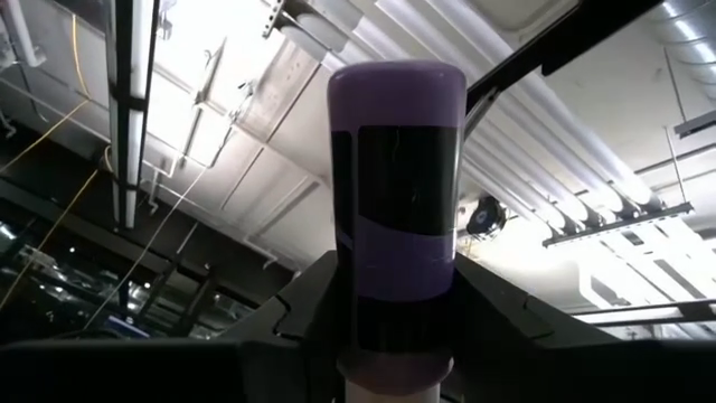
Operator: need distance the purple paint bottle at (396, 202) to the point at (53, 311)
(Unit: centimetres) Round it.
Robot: 520
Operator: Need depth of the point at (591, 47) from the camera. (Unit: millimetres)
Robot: 530
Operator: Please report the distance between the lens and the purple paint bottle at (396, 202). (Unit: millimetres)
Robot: 79
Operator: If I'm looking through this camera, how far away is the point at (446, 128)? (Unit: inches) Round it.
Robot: 3
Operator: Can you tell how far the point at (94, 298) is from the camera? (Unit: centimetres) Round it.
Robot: 411
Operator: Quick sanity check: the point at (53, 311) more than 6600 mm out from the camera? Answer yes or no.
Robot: no
